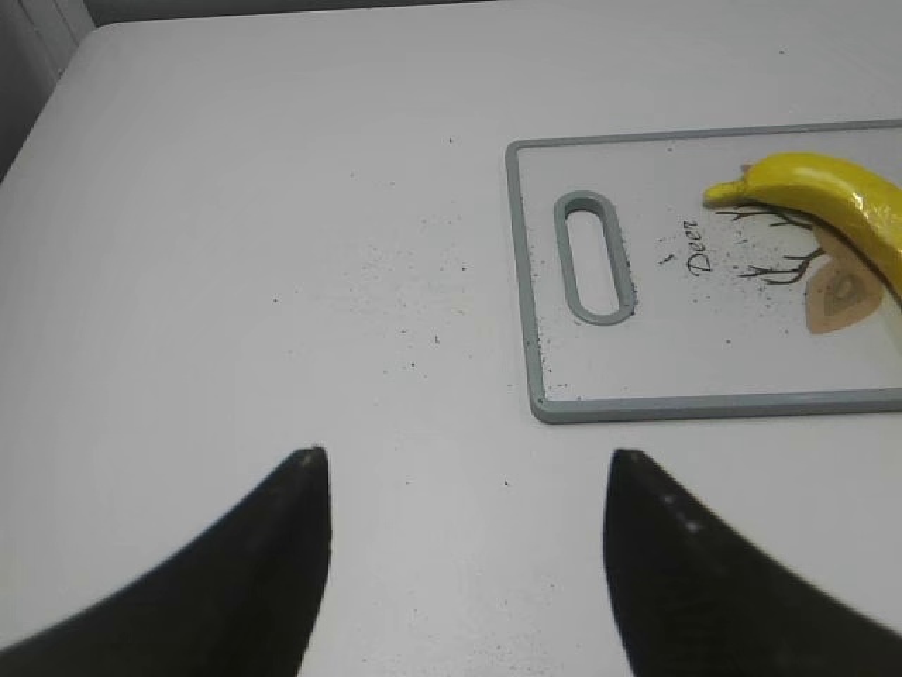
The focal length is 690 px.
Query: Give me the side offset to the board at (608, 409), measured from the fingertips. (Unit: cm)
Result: That's 7.7 cm to the right.
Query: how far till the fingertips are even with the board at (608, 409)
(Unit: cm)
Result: About 22.5 cm along the axis.
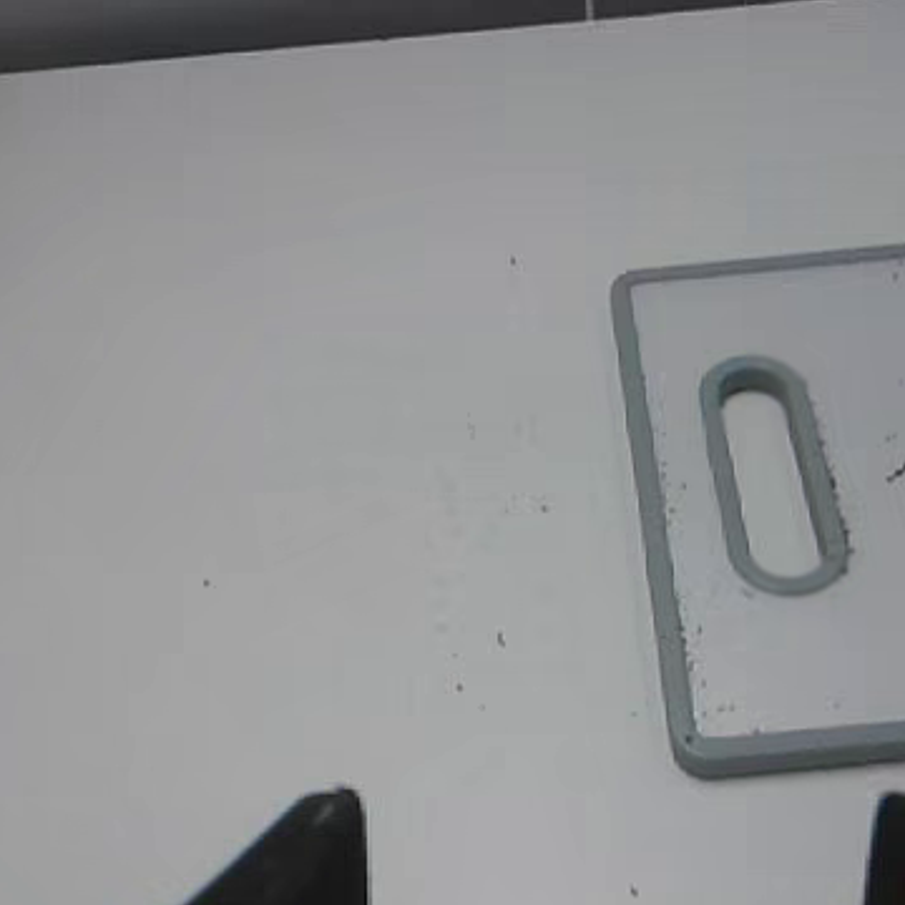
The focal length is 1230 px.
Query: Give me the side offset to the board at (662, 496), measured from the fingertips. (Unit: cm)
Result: That's 2.0 cm to the right.
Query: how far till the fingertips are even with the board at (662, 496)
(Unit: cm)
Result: About 31.6 cm along the axis.
